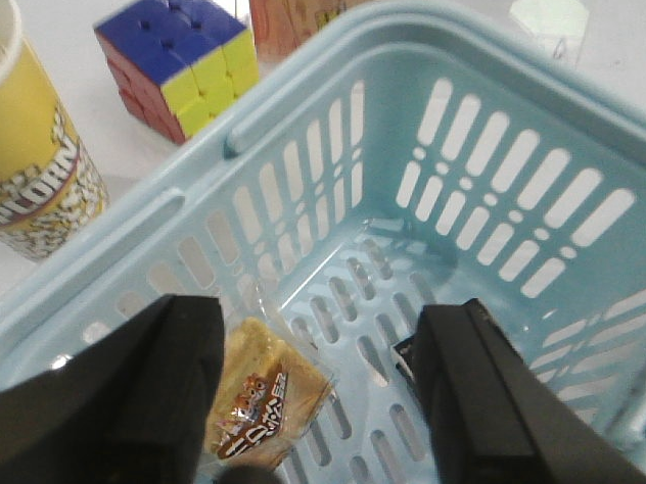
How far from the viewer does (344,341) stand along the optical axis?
37.4cm

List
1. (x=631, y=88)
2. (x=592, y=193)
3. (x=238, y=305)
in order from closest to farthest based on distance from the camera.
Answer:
1. (x=592, y=193)
2. (x=238, y=305)
3. (x=631, y=88)

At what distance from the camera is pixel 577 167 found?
0.262 meters

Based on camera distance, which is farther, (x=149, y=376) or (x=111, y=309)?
(x=111, y=309)

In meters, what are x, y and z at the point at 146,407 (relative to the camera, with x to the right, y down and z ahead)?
(-0.028, 0.026, 0.081)

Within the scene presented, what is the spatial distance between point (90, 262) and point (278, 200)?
0.116m

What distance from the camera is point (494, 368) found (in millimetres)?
90

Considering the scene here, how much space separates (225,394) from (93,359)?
211 mm

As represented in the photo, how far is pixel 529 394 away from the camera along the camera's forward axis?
3.24 inches

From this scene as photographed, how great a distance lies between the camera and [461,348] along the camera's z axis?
9.5cm

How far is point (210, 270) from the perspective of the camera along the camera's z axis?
283 millimetres

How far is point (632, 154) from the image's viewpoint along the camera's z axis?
0.238m

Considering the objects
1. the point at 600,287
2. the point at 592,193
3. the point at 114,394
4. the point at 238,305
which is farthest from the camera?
the point at 238,305

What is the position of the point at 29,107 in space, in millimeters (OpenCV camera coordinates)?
(-170, -78, 289)

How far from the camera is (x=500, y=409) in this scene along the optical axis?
0.080m

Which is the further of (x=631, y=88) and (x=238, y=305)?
(x=631, y=88)

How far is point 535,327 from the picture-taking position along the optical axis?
36.6 centimetres

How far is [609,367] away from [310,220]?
19.4 centimetres

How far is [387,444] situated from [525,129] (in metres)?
0.220

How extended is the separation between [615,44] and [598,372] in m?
0.406

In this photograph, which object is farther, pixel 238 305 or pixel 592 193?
pixel 238 305

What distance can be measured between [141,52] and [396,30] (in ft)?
0.694

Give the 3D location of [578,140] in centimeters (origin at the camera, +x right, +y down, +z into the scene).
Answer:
(12.8, -5.1, 25.2)
